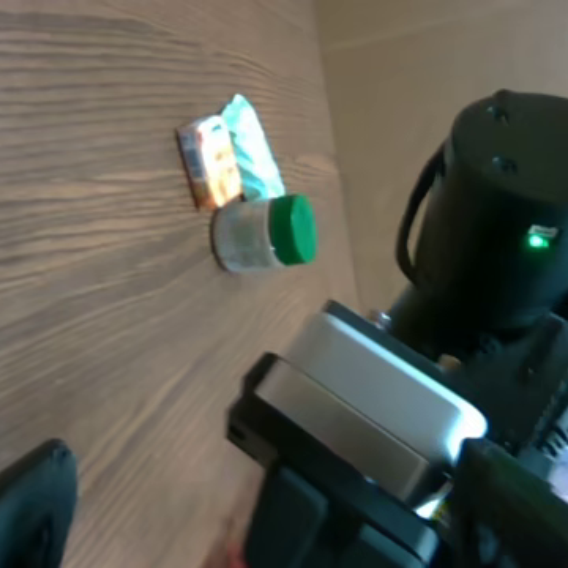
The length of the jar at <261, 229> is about 4in.
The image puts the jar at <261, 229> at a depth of 18in.
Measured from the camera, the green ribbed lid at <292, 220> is 18in away.
